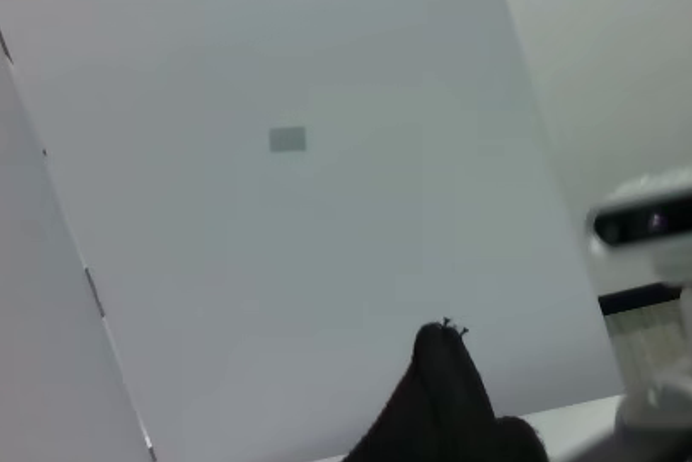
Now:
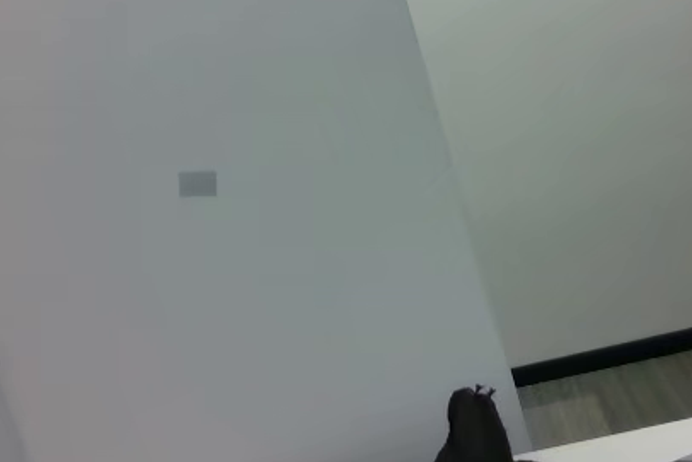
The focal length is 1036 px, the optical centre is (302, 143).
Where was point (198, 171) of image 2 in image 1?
[288, 126]
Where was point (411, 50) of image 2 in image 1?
[496, 0]
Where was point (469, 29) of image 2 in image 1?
out of view
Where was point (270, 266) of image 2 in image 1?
[360, 218]
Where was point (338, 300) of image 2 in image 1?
[428, 249]
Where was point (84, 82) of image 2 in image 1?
[173, 44]
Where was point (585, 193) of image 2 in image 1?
[665, 122]
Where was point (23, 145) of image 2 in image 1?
[117, 108]
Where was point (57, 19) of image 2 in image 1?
out of view
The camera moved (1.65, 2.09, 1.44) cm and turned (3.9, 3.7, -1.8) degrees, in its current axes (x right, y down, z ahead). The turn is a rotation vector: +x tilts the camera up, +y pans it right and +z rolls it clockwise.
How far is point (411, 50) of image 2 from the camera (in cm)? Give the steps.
Match in image 1: (496, 0)
Lens distortion: small
With the camera's turn undone = (496, 0) rotated by (-3.9, -3.7, 1.8) degrees = (430, 77)
Parallax in y = 77 - 50 = 27 px
Pixels from centre = 77 - 143 = -66 px
Depth = (focal length · move down - pixels from centre · move ahead) / parallax = (1036 · 2.09 - (-66) · 1.44) / 27 = (2165.24 - (-95.04)) / 27 = 2260.28 / 27 = 83.7 cm
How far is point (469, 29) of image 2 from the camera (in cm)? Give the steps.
Match in image 1: out of view, so can't triangulate
Depth by eye ≈ 229.0 cm
